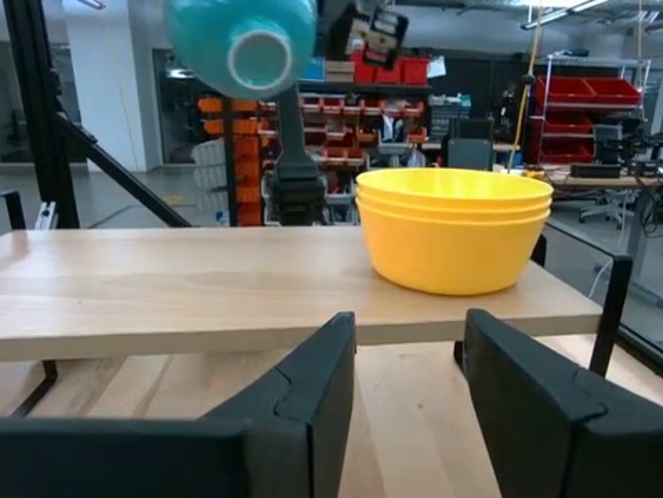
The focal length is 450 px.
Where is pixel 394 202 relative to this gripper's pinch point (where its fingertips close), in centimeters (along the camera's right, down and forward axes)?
(1.7, -4.5, 14.2)

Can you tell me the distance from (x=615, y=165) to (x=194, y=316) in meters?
2.92

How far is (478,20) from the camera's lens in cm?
453.3

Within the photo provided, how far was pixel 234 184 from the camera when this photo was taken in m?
2.67

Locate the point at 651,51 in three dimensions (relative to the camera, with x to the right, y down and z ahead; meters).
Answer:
(3.399, -2.095, 4.440)

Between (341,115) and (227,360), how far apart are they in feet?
6.96

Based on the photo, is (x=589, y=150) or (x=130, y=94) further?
(x=130, y=94)

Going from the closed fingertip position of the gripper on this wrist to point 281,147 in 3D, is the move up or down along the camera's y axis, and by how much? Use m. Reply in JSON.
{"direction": "up", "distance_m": 0.185}

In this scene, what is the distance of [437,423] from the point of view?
361mm

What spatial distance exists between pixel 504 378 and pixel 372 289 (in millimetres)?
188

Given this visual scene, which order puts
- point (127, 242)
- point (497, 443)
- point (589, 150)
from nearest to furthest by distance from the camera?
point (497, 443), point (127, 242), point (589, 150)

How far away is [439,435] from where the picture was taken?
1.141ft

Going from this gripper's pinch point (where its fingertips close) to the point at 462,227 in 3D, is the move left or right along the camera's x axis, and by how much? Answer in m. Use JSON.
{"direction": "right", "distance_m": 0.052}

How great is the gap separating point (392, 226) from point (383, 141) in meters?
2.18

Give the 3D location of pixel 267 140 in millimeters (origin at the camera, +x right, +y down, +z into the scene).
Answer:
(-355, -610, 2532)

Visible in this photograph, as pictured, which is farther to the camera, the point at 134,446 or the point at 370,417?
the point at 370,417

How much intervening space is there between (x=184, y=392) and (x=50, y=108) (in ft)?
1.69

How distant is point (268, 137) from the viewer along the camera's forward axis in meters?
2.52

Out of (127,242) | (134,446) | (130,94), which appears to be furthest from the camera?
(130,94)

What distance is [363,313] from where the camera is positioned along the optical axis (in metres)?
0.24

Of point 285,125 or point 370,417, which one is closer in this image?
point 370,417

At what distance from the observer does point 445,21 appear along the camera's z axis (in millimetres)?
4538

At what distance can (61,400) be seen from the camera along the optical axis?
1.356 ft

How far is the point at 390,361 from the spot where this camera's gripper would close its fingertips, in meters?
0.36

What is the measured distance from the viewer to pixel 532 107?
3.56 metres

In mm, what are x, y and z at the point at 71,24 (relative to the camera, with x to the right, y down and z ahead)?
(-2626, -2274, 4667)

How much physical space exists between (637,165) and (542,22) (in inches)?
106.96
